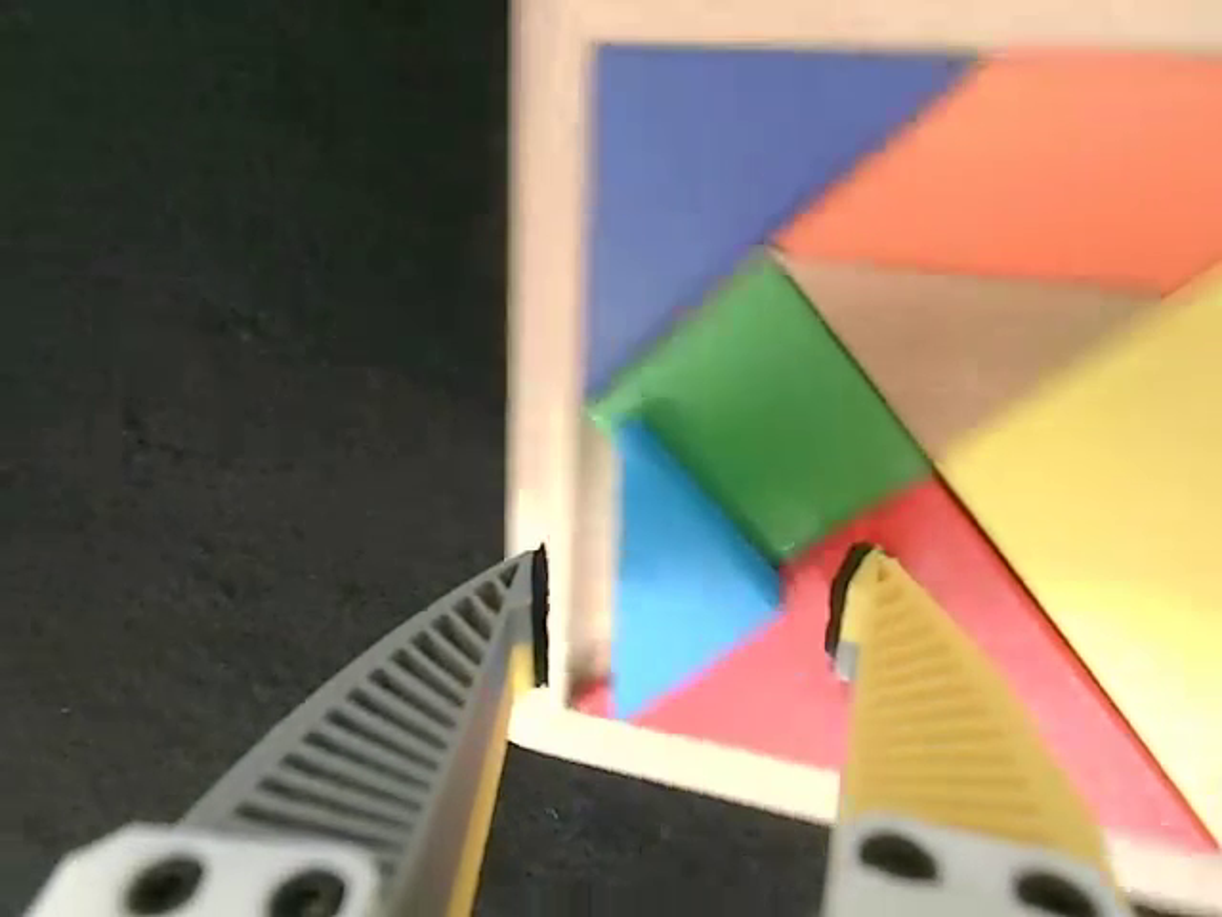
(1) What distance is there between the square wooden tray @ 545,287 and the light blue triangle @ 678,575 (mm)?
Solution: I'd say 51 mm.
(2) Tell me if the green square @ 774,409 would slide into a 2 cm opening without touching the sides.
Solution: No
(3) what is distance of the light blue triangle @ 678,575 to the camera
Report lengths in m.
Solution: It's about 0.141 m away.
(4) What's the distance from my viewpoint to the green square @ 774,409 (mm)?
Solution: Around 133 mm.
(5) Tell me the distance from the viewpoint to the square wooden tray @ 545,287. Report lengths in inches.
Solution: It's 5.5 in away.
